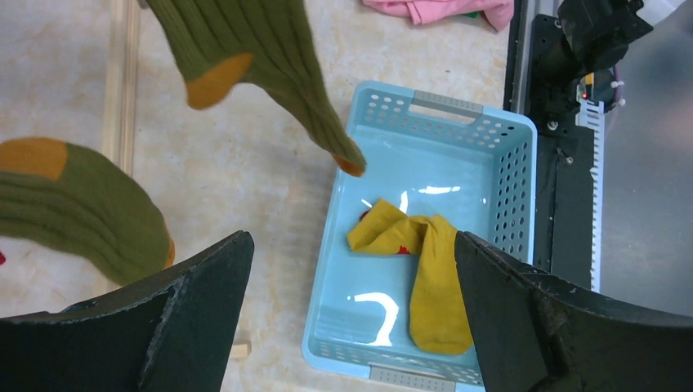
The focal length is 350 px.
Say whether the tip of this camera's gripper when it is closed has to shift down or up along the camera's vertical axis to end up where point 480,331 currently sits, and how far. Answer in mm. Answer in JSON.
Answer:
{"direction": "down", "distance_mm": 27}

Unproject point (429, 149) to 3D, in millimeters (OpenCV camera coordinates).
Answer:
(101, -60, 462)

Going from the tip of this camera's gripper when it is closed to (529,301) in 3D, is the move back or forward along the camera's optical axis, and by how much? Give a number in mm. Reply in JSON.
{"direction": "back", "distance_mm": 63}

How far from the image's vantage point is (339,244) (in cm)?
42.0

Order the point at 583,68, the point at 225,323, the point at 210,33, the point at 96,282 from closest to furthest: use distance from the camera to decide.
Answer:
the point at 225,323 → the point at 210,33 → the point at 96,282 → the point at 583,68

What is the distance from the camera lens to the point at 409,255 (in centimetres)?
42.4

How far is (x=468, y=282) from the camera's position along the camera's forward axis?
13.2 centimetres

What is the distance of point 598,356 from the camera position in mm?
61

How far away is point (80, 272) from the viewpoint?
38.6 cm

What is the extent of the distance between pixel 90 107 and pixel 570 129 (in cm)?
63.2

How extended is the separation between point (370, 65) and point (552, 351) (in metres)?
0.467

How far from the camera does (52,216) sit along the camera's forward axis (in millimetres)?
229

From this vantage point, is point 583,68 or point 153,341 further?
point 583,68

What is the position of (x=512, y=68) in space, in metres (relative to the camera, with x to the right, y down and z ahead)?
(0.235, -0.187, 0.513)

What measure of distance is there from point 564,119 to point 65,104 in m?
0.652

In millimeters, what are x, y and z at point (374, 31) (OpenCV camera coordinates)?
(32, -237, 506)

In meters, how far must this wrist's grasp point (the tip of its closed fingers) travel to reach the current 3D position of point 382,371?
0.217

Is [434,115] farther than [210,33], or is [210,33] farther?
[434,115]

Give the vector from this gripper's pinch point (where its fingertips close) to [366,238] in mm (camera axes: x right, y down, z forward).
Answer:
(17, 30, 264)

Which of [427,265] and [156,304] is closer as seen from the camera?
[156,304]

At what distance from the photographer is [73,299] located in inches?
14.88

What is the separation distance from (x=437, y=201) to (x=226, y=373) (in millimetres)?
312

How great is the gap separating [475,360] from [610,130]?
376 millimetres

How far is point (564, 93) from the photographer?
49.3 centimetres

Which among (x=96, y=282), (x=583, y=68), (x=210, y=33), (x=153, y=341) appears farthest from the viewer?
(x=583, y=68)

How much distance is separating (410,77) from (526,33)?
0.200 m

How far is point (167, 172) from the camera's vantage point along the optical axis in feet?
1.392
